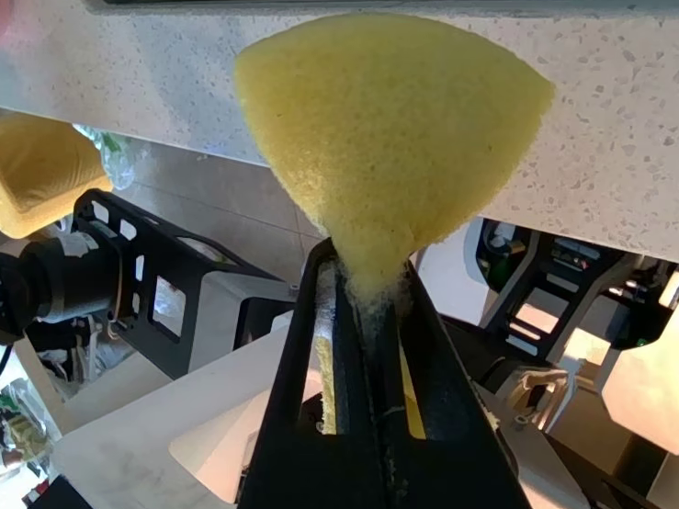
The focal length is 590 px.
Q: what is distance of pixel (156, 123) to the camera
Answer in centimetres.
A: 46
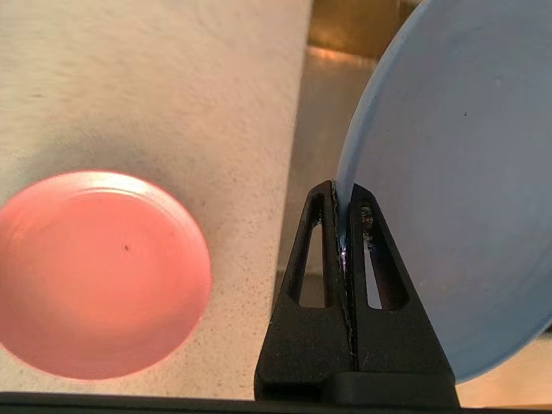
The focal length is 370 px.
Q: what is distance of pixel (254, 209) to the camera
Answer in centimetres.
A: 42
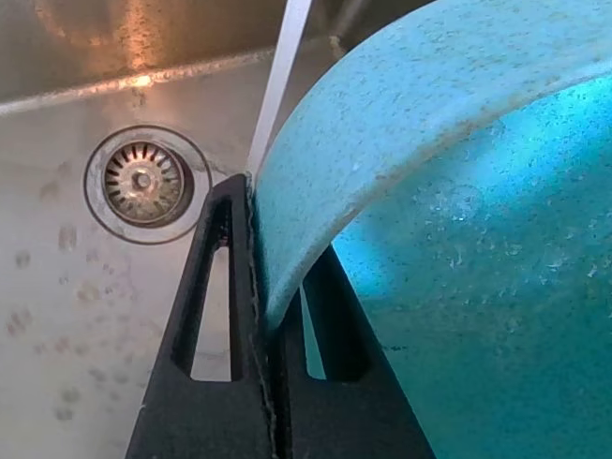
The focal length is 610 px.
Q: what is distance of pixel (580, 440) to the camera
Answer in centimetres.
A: 18
